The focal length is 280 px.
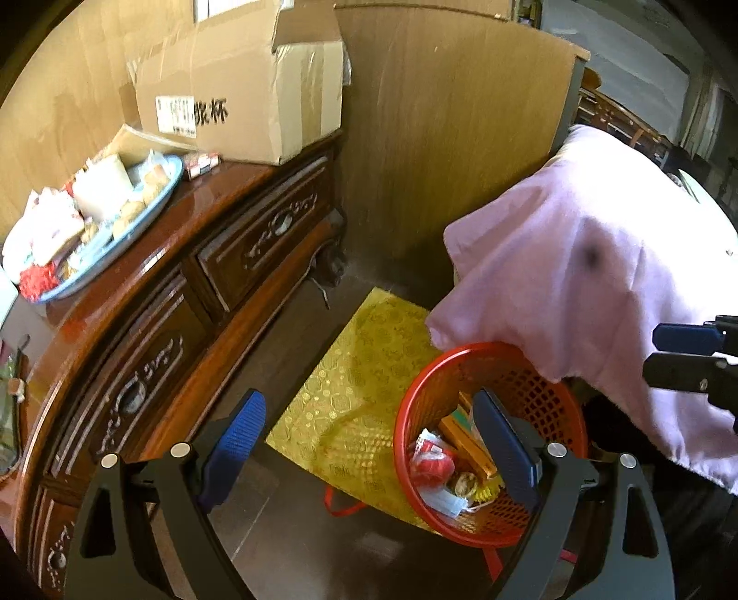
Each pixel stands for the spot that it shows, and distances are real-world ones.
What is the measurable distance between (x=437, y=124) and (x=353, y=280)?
0.47m

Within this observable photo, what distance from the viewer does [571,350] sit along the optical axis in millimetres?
218

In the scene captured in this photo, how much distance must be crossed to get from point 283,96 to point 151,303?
0.30 meters

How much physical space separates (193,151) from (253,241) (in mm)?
209

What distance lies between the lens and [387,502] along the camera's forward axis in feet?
1.10

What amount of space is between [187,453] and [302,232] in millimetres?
501

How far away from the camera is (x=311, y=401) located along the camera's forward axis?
0.42 m

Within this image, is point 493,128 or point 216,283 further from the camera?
point 493,128

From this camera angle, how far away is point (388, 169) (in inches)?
21.27

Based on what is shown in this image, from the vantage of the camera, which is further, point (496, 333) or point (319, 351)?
point (319, 351)

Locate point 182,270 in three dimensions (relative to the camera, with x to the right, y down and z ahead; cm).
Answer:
(-22.2, -5.2, 28.1)

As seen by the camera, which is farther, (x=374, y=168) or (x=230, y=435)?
(x=374, y=168)

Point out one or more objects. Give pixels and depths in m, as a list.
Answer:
- pink cloth [585,286]: 0.186 m
- yellow mat [354,397]: 0.432 m
- red basket [422,387]: 0.261 m
- carved cabinet [193,286]: 0.309 m

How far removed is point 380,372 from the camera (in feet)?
1.50

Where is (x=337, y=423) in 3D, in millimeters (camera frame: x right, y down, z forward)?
(-49, 165, 405)

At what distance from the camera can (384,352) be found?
480 mm

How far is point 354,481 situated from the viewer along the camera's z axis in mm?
354

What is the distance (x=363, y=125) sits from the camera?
48.4 cm
